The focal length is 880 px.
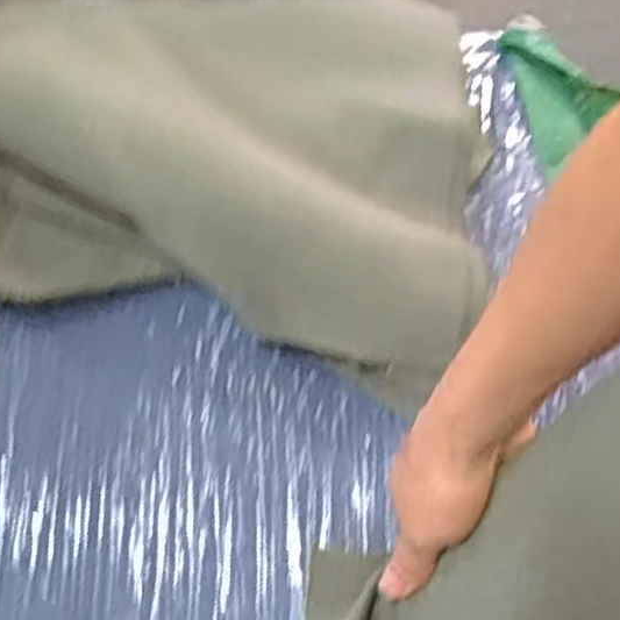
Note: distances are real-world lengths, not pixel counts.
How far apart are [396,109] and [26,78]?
313 millimetres

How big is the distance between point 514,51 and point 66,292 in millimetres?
485

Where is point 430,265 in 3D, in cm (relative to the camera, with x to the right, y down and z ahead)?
(8.8, -3.3, 65.2)

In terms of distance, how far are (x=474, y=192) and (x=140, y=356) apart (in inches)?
12.54

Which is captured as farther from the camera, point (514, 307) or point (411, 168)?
point (411, 168)

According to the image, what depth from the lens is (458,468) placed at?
18.92 inches

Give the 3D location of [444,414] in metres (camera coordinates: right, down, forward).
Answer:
(0.071, 0.055, 0.476)

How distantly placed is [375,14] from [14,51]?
0.345m

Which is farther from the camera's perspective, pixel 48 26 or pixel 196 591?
pixel 48 26

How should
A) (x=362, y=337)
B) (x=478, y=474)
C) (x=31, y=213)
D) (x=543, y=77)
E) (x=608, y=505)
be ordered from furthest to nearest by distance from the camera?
(x=543, y=77) > (x=31, y=213) > (x=362, y=337) > (x=478, y=474) > (x=608, y=505)

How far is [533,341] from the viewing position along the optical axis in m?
0.424

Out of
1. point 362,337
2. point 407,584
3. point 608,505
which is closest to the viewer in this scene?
point 608,505

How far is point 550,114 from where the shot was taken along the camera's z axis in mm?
832

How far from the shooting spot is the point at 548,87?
2.747 ft

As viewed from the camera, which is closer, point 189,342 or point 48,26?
point 189,342

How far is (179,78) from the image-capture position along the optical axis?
0.715 metres

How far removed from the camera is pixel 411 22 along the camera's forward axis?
0.860m

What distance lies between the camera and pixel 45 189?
700 mm

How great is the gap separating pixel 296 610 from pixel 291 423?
0.430 ft

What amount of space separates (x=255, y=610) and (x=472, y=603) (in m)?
0.152

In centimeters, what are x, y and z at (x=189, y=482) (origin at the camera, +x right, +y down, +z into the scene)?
(-8.6, 12.1, 62.6)

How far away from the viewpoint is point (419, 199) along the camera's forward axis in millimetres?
725

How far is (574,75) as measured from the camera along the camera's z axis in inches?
32.70
